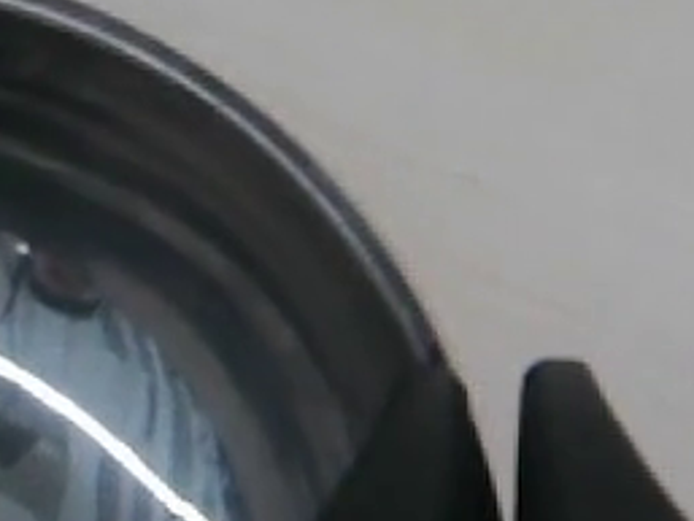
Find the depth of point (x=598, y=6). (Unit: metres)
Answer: 0.223 m
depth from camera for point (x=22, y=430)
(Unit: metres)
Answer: 0.169 m
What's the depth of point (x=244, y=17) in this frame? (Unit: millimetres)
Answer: 223 mm
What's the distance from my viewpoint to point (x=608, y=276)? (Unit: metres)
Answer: 0.218 m
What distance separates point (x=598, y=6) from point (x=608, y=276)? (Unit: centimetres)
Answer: 4.7 cm
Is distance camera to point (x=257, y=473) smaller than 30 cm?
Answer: yes
